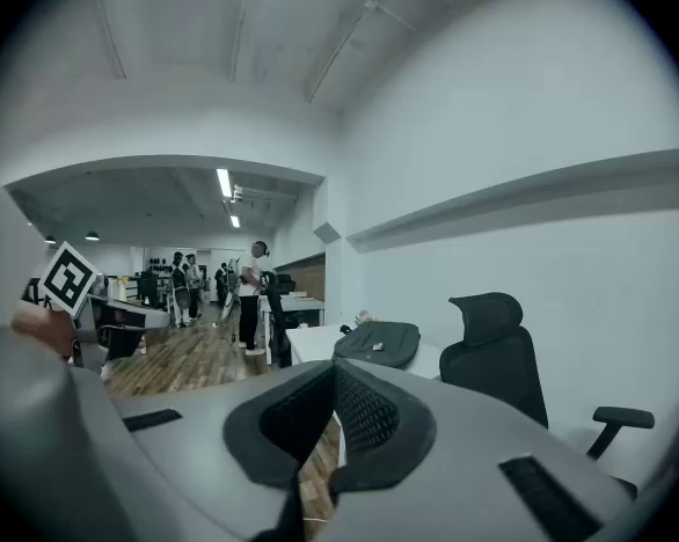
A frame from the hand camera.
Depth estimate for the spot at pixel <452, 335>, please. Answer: Around 2.8 ft.
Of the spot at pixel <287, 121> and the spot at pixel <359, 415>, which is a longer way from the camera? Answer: The spot at pixel <287, 121>.
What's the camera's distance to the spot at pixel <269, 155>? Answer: Around 4.5 ft.
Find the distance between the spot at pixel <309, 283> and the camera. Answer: Around 9.7 ft.
